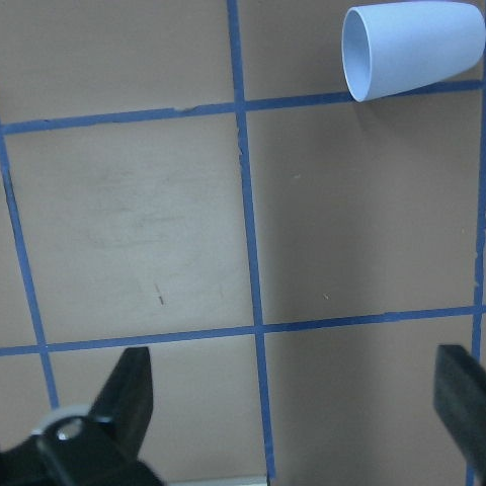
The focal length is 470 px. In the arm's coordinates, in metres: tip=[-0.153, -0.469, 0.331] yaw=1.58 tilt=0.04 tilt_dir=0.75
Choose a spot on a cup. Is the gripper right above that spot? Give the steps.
Cup: at (404, 46)
Spot straight below the gripper: (267, 203)
Error right in the image ≈ 0.114 m
Error up in the image ≈ 0.138 m
Image right, in the arm's axes = (cos(yaw), sin(yaw)) = (cos(1.58), sin(1.58)) = (-0.009, 1.000)
Image up, in the arm's axes = (-sin(yaw), cos(yaw)) = (-1.000, -0.009)
Move = error right × image right + error up × image up = 0.114 × (-0.009, 1.000) + 0.138 × (-1.000, -0.009) = (-0.139, 0.113) m
Target = tip + move = (-0.153, -0.469) + (-0.139, 0.113) = (-0.292, -0.356) m
Length of the move = √((-0.139)² + 0.113²) = 0.179 m
Lined up (within 0.02 m)? 0.179 ≥ 0.02, so no
